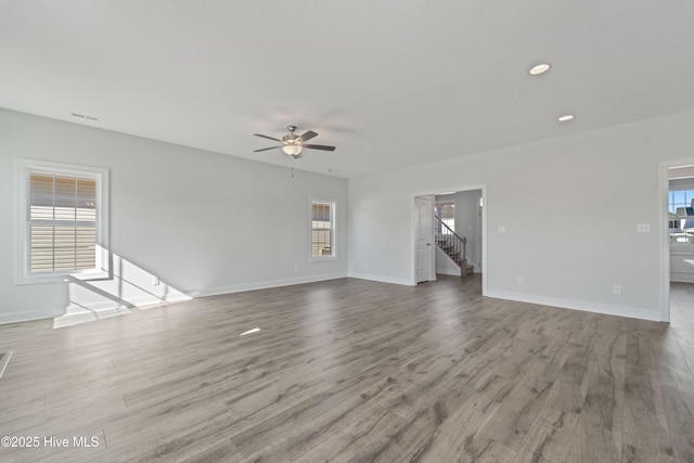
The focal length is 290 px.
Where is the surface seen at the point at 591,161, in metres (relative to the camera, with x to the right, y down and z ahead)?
(3.93, -1.13, 4.60)

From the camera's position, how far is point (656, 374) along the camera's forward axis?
252 centimetres

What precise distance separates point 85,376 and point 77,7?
298 centimetres

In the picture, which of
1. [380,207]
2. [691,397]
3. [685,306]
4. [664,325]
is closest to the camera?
[691,397]

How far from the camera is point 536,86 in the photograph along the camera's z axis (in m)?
3.18

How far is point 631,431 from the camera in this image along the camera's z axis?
5.91 ft

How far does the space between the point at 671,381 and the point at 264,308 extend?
15.7ft

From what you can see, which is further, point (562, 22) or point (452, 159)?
point (452, 159)

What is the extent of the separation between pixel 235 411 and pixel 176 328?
92.8 inches

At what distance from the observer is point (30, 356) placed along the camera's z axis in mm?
2918

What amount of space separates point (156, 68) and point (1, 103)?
276 cm

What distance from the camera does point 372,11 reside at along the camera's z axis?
84.8 inches

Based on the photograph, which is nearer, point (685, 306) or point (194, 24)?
point (194, 24)

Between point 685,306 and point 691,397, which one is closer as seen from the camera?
point 691,397

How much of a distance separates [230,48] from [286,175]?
4509 mm

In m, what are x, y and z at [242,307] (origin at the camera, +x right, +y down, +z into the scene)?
(-1.79, 1.30, 4.89)

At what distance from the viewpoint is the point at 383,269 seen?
7621 mm

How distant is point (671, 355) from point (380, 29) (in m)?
4.26

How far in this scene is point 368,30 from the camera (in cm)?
236

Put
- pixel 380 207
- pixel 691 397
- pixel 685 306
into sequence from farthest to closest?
pixel 380 207, pixel 685 306, pixel 691 397

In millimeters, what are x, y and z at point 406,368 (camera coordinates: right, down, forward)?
(547, 1265, 2650)

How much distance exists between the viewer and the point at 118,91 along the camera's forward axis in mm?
3373

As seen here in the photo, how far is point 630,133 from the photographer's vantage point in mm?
4273
